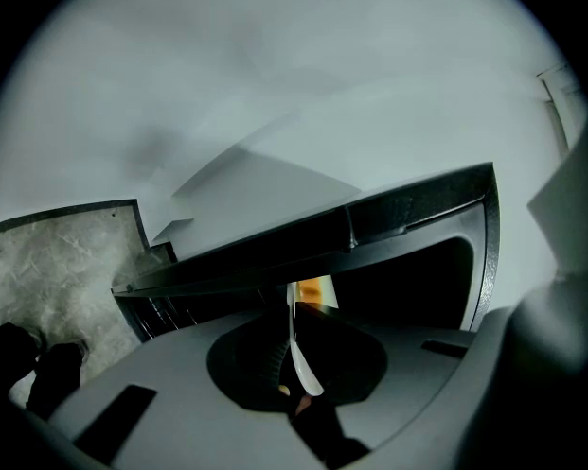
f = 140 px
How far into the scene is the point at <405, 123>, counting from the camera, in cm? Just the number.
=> 27.0
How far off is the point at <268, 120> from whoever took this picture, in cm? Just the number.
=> 31.4
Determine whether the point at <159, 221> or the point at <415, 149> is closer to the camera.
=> point at <415, 149>
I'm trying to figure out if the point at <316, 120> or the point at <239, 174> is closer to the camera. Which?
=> point at <316, 120>
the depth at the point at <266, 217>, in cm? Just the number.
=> 43.8
